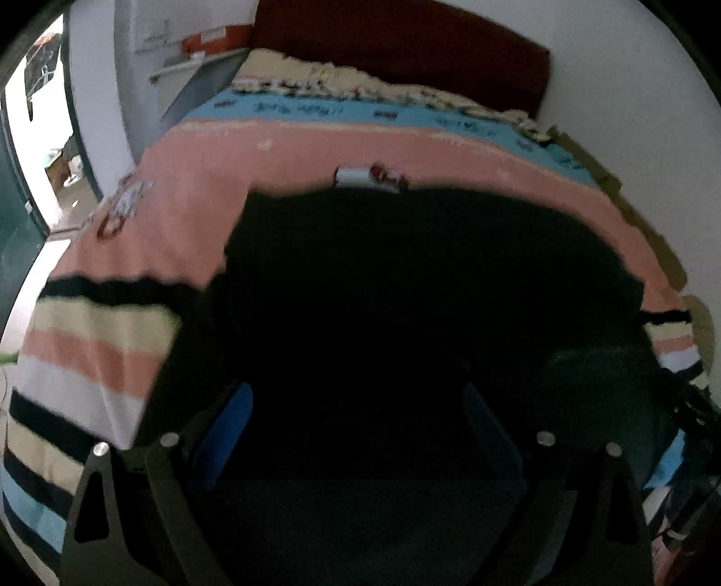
### What's the range from the camera to the spot at <470, 162>?
1) 1174 millimeters
2) 554 millimeters
2

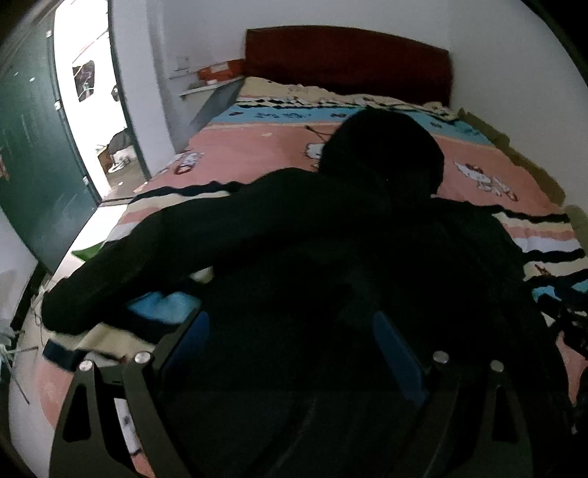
### What's the range from the camera to the spot at <198, 243>?
1) 554 millimeters
2) 1108 millimeters
3) 277 millimeters
3

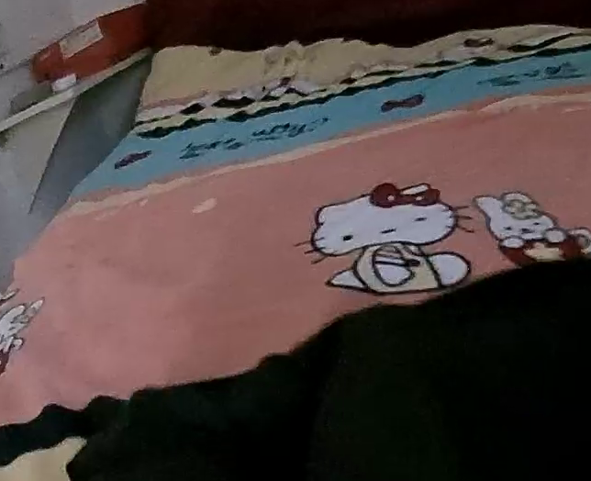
### What's the range from the camera to the spot at <346, 296>?
1) 420 millimeters
2) 905 millimeters
3) 90 millimeters
4) 195 millimeters
1

